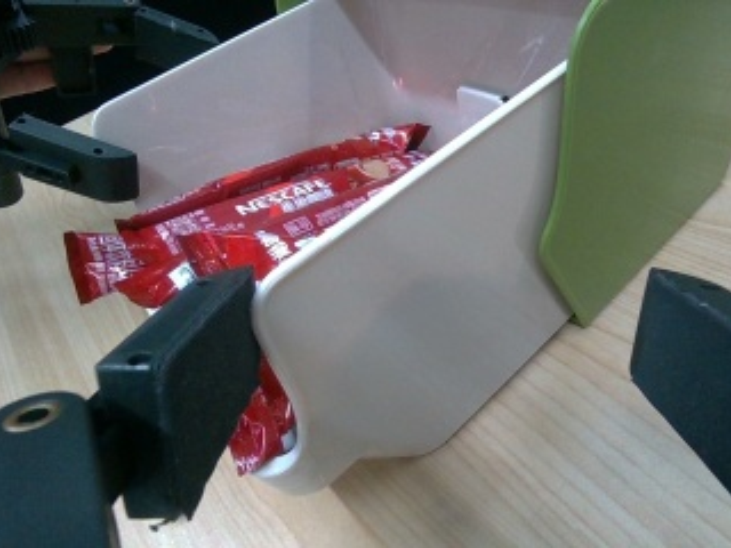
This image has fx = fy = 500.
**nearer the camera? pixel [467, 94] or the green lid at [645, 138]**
the green lid at [645, 138]

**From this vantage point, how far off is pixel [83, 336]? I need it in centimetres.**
27.5 centimetres

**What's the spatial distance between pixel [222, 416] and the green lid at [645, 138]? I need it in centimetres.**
15.0 centimetres

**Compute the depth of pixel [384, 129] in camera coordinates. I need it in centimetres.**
24.1 centimetres

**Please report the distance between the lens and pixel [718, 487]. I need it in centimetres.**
14.6 centimetres

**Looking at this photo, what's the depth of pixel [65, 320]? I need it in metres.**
0.288 metres

